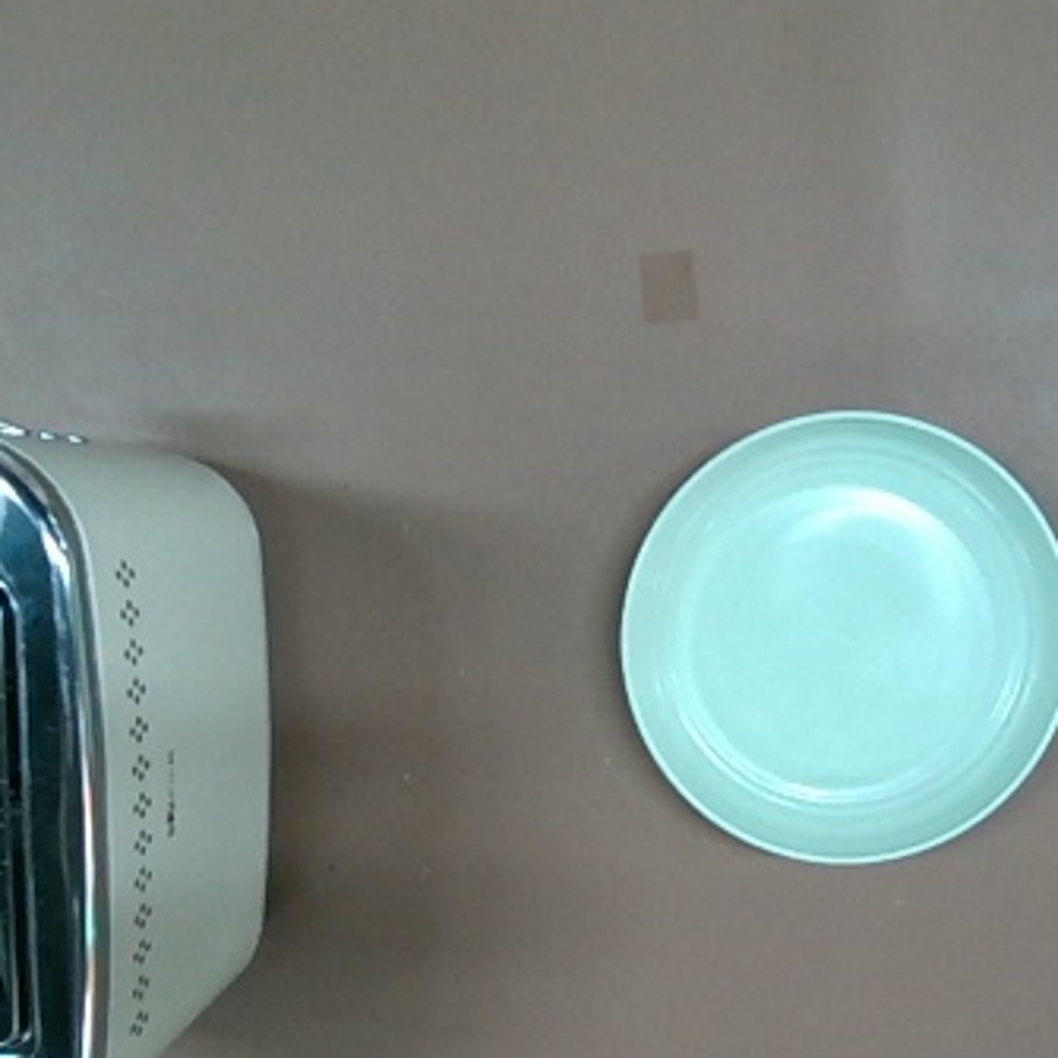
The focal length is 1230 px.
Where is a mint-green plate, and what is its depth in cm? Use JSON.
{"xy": [851, 623], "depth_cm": 54.9}
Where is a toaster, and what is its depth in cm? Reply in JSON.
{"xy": [23, 607], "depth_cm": 37.4}
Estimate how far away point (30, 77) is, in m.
0.524
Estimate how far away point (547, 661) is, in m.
0.559
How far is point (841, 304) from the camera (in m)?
0.538
